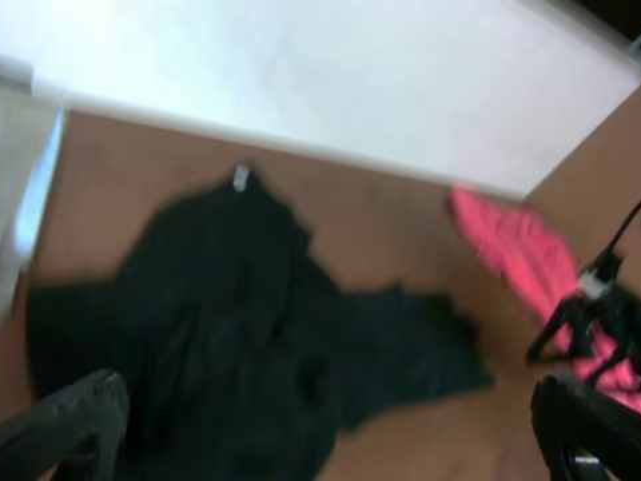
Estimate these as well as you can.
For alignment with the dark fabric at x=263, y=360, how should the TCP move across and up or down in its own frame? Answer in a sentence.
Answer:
The gripper should go 2.4 inches to the left and 7.6 inches down.
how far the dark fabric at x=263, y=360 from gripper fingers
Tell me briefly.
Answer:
12.1 inches, roughly.
